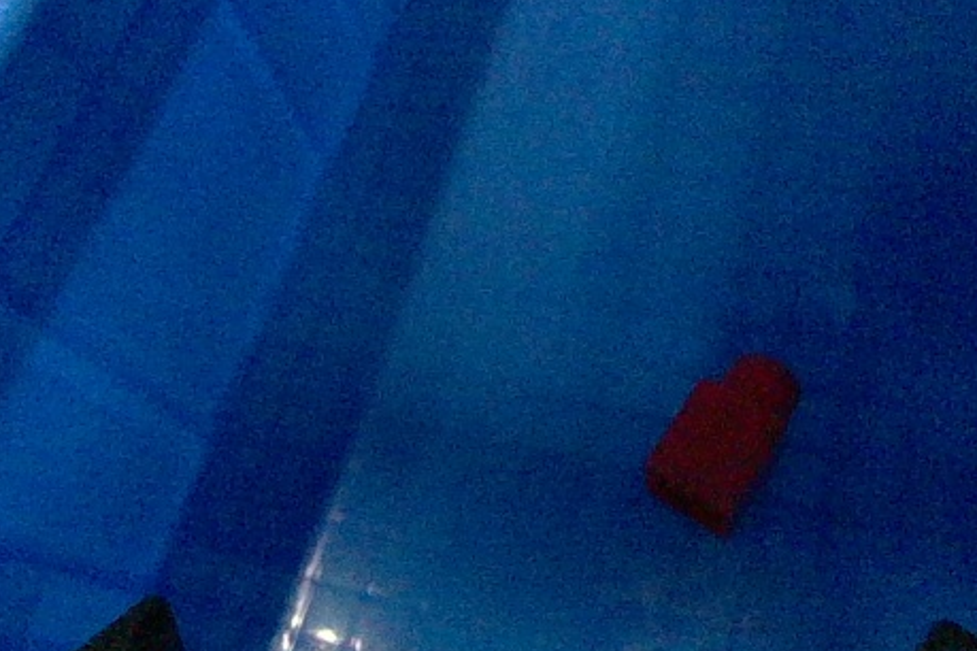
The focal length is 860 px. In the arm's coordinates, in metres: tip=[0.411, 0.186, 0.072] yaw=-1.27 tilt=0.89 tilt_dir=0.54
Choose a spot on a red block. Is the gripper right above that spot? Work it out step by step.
Red block: at (714, 456)
Spot straight below the gripper: (664, 632)
Gap right in the image: about 0.020 m
Gap up in the image: about 0.054 m
Image right, in the arm's axes = (cos(yaw), sin(yaw)) = (cos(-1.27), sin(-1.27)) = (0.296, -0.955)
Image up, in the arm's axes = (-sin(yaw), cos(yaw)) = (0.955, 0.296)
Move = gap right * image right + gap up * image up = 0.020 * (0.296, -0.955) + 0.054 * (0.955, 0.296) = (0.057, -0.003) m
Target = tip + move = (0.411, 0.186) + (0.057, -0.003) = (0.468, 0.183) m
Distance to move = sqrt(0.057^2 + (-0.003)^2) = 0.057 m
Lined up (within 0.02 m)? 0.057 >= 0.02, so no
